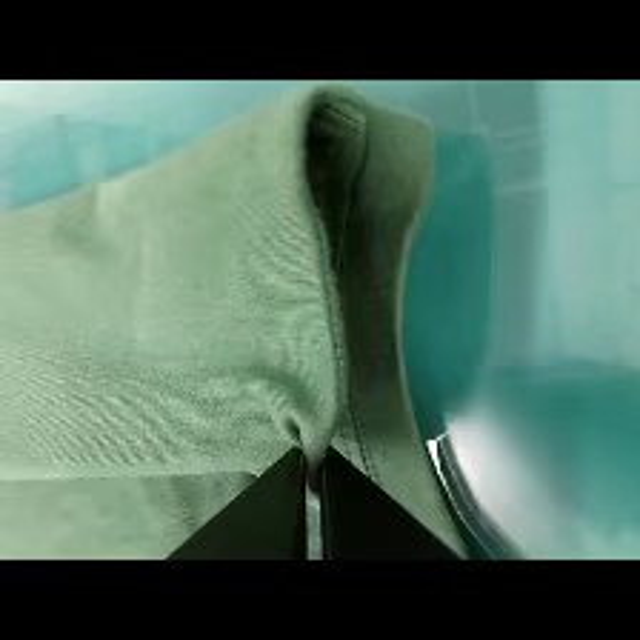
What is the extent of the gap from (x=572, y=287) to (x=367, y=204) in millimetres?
60

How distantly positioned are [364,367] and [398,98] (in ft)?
0.258

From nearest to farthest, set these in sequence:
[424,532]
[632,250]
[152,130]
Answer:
[424,532], [632,250], [152,130]

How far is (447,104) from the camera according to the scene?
7.12 inches

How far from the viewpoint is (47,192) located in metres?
0.273

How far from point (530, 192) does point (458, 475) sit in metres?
0.084

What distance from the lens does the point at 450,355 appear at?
7.57 inches

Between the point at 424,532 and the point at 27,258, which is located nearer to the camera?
the point at 424,532

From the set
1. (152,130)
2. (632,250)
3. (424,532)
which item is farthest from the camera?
(152,130)

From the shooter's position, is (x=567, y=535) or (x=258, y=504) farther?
(x=567, y=535)

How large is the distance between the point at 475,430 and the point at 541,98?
0.091 meters

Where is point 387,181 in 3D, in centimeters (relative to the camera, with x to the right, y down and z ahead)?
(3.1, -5.0, 18.6)

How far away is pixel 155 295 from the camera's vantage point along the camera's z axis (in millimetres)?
231

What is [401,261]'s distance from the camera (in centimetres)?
19.1

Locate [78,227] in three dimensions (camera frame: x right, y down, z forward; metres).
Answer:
(-0.074, -0.048, 0.243)

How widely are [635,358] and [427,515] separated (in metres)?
0.073

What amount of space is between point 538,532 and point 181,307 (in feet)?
0.436

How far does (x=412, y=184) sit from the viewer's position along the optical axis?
7.23 inches

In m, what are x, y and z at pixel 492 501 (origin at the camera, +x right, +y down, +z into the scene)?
(0.063, 0.043, 0.193)

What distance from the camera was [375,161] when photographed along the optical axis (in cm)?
18.5

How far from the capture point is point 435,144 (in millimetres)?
184

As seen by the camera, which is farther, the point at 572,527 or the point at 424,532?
the point at 572,527

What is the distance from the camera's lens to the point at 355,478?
0.141 m
